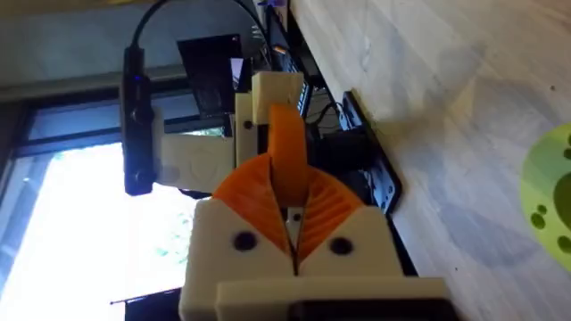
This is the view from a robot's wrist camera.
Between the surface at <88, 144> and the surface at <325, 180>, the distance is 334 cm.
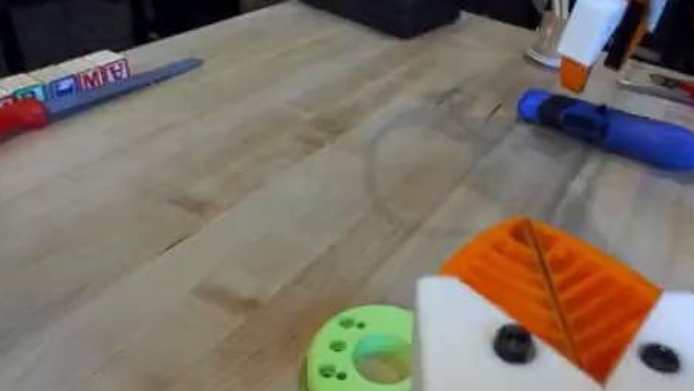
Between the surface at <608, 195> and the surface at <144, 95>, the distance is 49 cm.
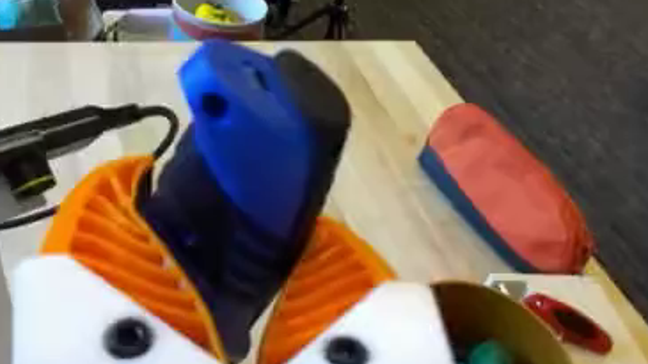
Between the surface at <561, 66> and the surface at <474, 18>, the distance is 50 cm.
